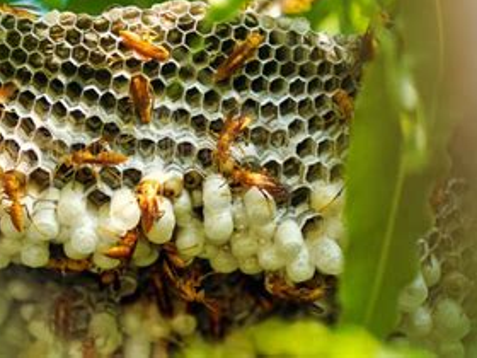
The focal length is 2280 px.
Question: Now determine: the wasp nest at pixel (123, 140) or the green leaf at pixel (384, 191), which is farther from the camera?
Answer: wasp nest

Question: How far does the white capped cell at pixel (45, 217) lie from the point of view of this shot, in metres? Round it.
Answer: 0.63

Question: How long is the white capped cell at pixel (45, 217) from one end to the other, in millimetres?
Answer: 14

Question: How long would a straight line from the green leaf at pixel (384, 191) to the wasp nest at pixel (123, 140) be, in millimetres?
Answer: 161

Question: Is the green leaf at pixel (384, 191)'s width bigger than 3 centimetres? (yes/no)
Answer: no

